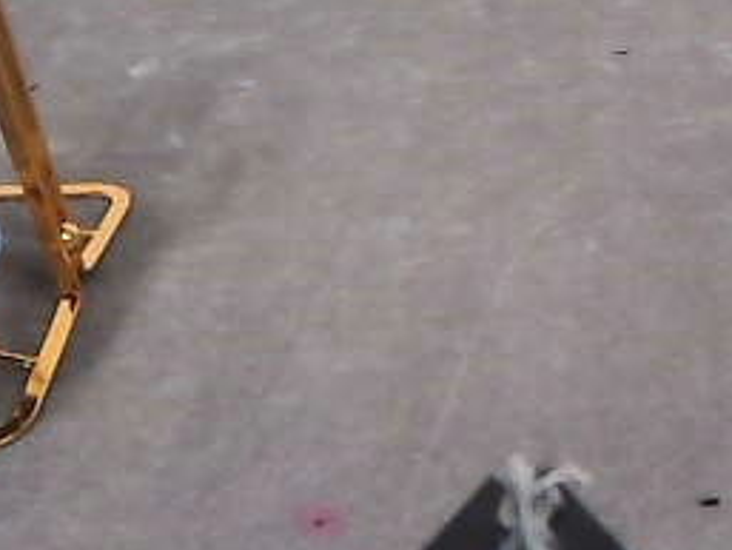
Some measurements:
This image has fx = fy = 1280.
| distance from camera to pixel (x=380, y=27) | 20.6 in. |
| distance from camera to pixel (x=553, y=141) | 17.0 in. |
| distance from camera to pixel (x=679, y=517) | 11.1 in. |
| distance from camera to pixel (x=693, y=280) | 14.0 in. |
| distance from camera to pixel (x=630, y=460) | 11.8 in. |
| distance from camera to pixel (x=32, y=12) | 22.4 in. |
